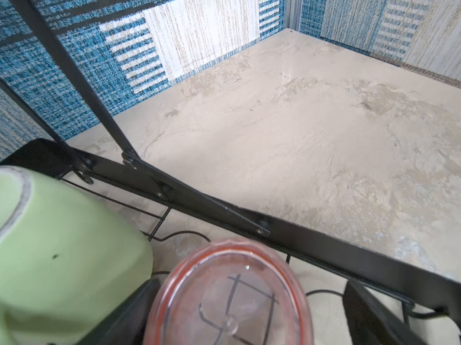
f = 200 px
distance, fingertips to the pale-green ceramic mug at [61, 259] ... 9cm
